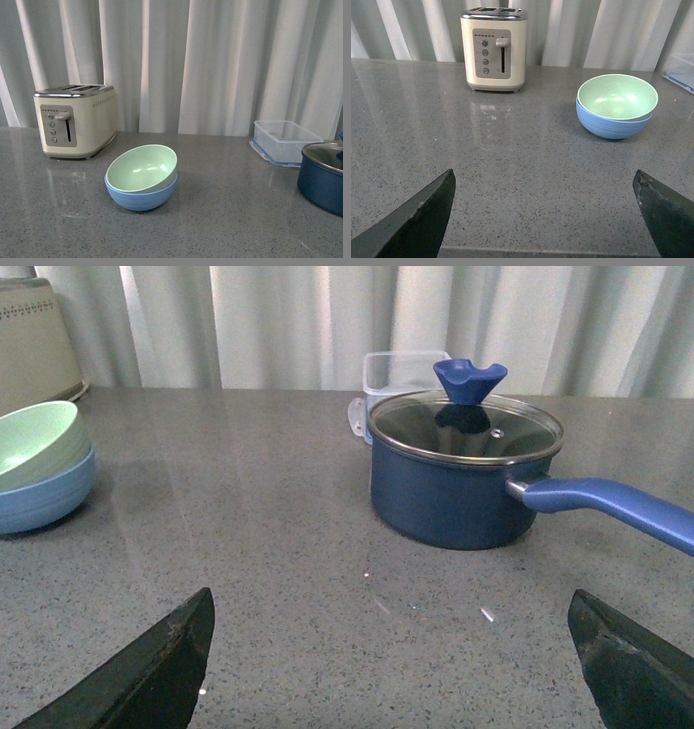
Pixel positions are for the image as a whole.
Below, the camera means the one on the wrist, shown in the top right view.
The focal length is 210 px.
Which is the closer one to the gripper tips, the blue bowl at [612, 125] or the green bowl at [617, 96]?
A. the blue bowl
B. the green bowl
A. the blue bowl
